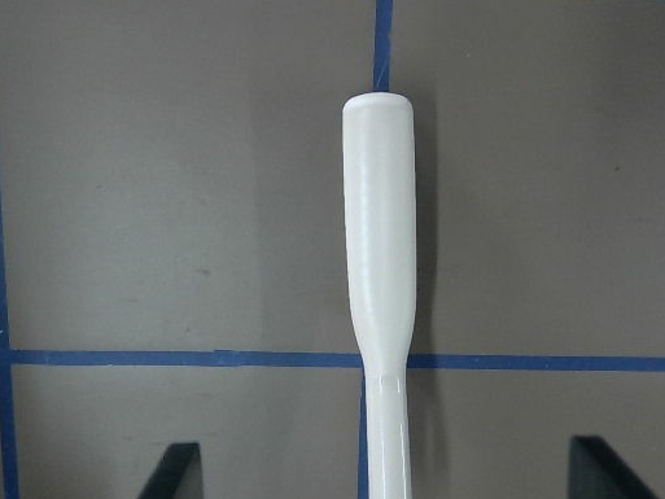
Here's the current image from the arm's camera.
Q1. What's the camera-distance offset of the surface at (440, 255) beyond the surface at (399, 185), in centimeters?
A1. 6 centimeters

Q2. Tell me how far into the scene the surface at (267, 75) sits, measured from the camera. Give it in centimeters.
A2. 36 centimeters

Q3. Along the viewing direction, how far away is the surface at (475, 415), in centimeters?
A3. 41 centimeters

